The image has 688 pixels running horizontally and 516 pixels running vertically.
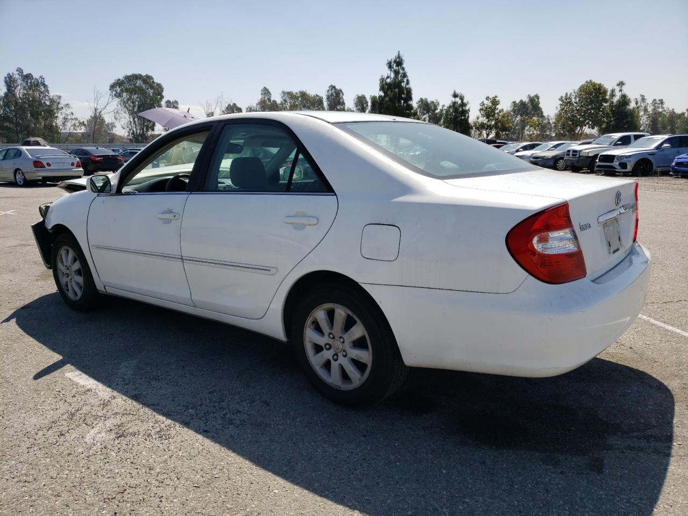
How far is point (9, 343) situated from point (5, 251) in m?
4.05

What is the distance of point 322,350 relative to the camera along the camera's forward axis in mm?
3123

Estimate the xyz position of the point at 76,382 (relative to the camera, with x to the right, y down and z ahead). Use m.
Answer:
(-1.72, 0.80, 3.48)

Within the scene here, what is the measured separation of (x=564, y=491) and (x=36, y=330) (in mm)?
4101

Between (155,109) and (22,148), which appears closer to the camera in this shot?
(22,148)

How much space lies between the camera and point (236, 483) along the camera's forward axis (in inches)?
96.3

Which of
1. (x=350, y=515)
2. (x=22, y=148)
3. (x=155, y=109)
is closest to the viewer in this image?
(x=350, y=515)

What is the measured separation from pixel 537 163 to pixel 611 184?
2666cm

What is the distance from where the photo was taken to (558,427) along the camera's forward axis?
284 cm

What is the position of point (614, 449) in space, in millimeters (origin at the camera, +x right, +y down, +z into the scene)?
(1307, 923, 2617)

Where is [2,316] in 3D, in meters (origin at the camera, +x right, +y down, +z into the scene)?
(-3.05, 0.52, 4.84)

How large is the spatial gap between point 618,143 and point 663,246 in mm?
20971

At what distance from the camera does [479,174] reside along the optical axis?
307cm

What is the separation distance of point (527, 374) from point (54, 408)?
2.63m

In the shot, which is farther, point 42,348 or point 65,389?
point 42,348

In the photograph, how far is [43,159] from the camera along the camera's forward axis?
19.5 metres

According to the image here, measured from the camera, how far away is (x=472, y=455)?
261cm

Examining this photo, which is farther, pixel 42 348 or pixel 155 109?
pixel 155 109

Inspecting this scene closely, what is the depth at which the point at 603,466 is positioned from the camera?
2480 mm

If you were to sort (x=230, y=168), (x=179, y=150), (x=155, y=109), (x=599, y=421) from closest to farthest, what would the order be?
(x=599, y=421)
(x=230, y=168)
(x=179, y=150)
(x=155, y=109)

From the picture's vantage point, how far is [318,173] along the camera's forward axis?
122 inches

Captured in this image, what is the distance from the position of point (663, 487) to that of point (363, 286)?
62.5 inches

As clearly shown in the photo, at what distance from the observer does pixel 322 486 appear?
2416 mm
